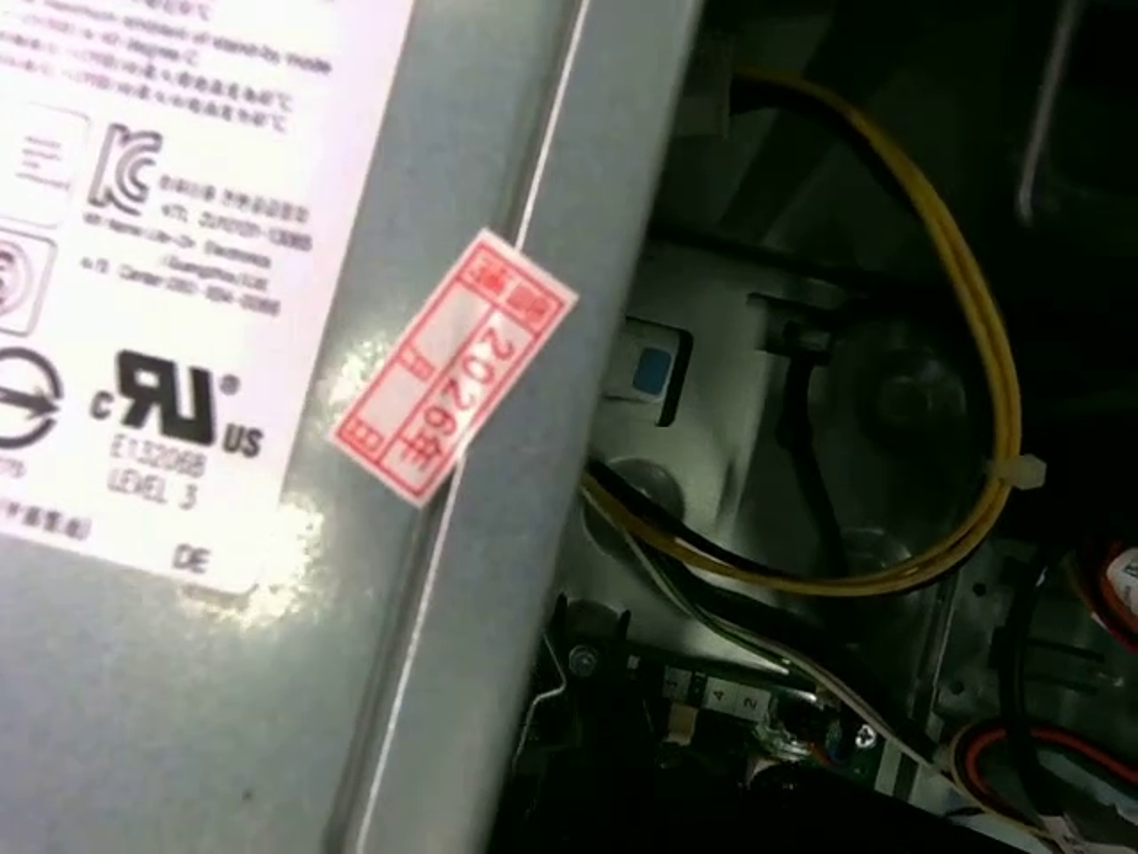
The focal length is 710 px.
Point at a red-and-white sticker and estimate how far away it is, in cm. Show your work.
Pixel: (495, 310)
Opposite edges: (374, 473), (530, 261)
Span in the image = sqrt((530 - 374)**2 + (473 - 261)**2) = 263 px
Real span ~ 1.5 cm
Distance = focal length * real span / span in the image = 710 * 1.5 / 263 = 4.0 cm
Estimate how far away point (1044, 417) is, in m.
0.17
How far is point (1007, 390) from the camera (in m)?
0.11
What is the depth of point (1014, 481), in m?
0.11
